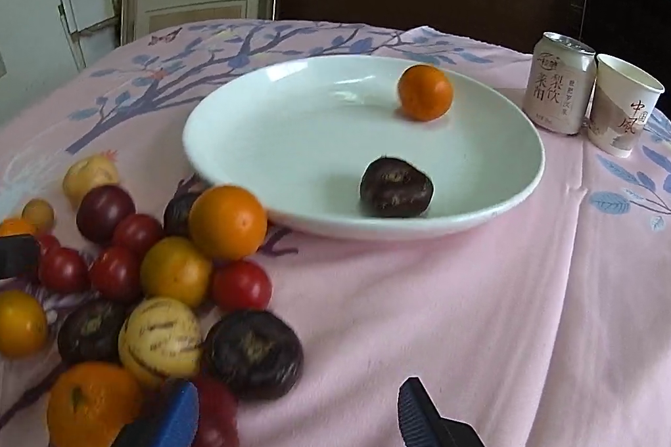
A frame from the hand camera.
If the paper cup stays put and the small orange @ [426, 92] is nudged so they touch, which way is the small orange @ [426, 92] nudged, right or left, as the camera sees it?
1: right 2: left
1
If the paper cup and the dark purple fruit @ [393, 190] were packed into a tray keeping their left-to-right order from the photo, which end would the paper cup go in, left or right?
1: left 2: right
2
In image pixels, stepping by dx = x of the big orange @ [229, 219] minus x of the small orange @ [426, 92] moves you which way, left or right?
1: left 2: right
1
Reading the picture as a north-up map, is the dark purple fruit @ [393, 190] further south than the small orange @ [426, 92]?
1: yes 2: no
1
